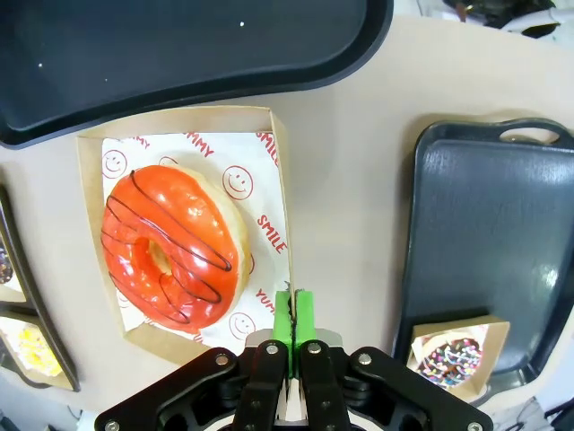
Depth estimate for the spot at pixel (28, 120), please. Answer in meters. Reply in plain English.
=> The z-distance from the camera to the spot at pixel (28, 120) is 0.28 m.
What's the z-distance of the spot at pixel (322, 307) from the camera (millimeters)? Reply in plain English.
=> From the viewpoint of this photo, the spot at pixel (322, 307) is 355 mm away.
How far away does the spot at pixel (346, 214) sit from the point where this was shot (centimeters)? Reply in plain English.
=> Seen from the camera, the spot at pixel (346, 214) lies at a depth of 31 cm.
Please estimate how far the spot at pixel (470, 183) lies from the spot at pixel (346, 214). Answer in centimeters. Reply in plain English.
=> distance from the spot at pixel (470, 183) to the spot at pixel (346, 214) is roughly 13 cm
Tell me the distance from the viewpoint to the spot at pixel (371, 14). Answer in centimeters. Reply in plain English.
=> The spot at pixel (371, 14) appears at a camera distance of 23 cm.
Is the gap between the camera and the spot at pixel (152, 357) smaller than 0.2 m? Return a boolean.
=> false
